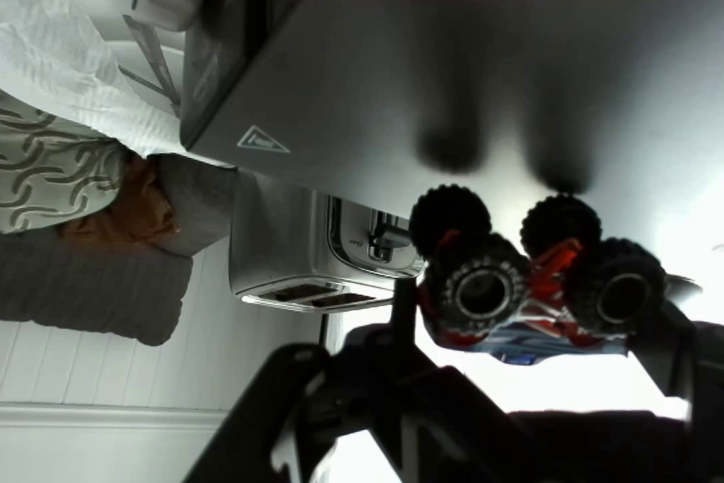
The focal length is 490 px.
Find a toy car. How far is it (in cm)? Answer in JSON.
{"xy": [545, 305], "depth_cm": 15.2}
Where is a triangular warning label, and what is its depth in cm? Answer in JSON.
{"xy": [257, 140], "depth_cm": 15.4}
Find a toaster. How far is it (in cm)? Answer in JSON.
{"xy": [320, 249], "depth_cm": 44.1}
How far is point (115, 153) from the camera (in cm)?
129.4
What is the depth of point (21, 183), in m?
1.24
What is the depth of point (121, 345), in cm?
159.3
